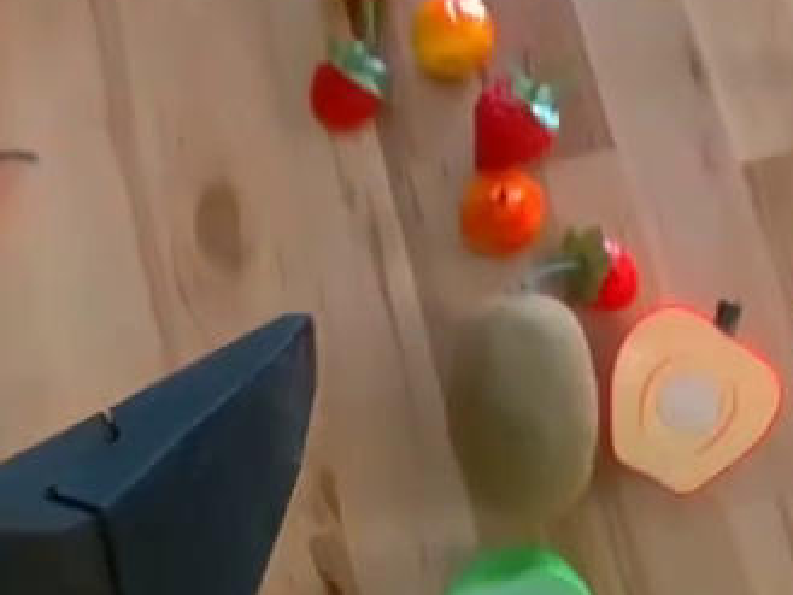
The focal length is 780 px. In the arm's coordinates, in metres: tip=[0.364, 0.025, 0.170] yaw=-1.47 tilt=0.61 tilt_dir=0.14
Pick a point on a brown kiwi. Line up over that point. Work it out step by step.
Brown kiwi: at (524, 403)
Spot straight below the gripper: (544, 374)
Error right in the picture ≈ -0.007 m
Error up in the picture ≈ -0.009 m
Picture right, in the arm's axes = (cos(yaw), sin(yaw)) = (cos(-1.47), sin(-1.47)) = (0.101, -0.995)
Picture up, in the arm's axes = (-sin(yaw), cos(yaw)) = (0.995, 0.101)
Move = error right × picture right + error up × picture up = -0.007 × (0.101, -0.995) + (-0.009) × (0.995, 0.101) = (-0.010, 0.006) m
Target = tip + move = (0.364, 0.025) + (-0.010, 0.006) = (0.354, 0.031) m
Length of the move = √((-0.010)² + 0.006²) = 0.012 m
Already lined up (within 0.02 m)? 0.012 < 0.02, so yes
